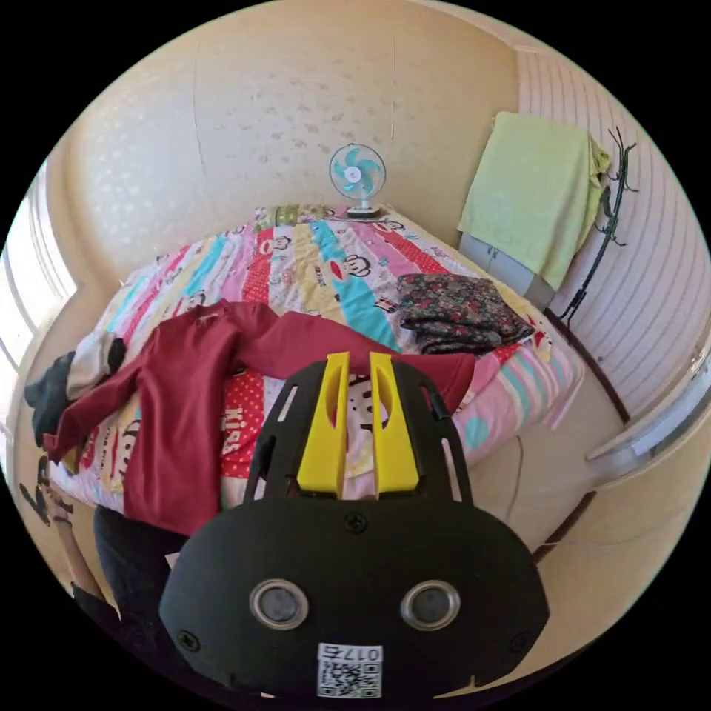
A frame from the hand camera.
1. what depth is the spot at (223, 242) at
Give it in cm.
123.2
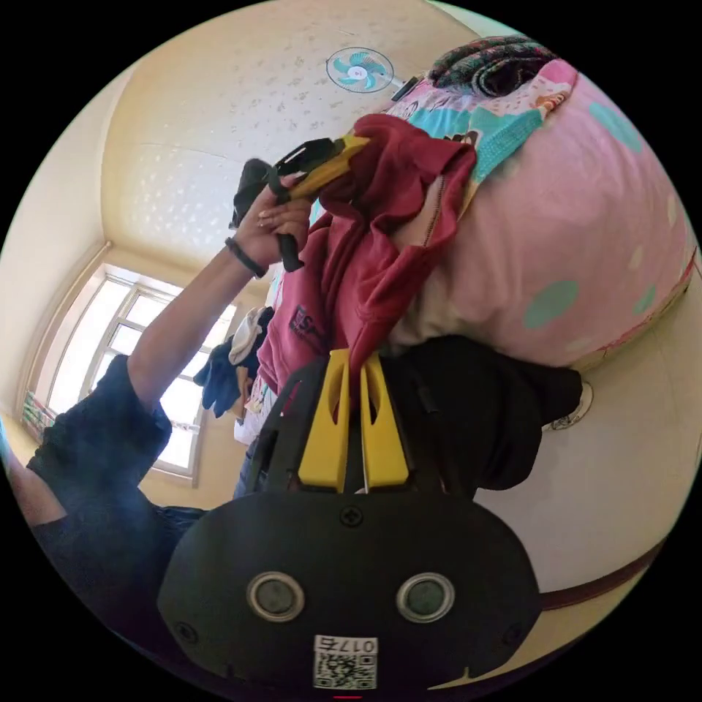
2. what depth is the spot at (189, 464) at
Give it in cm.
149.0
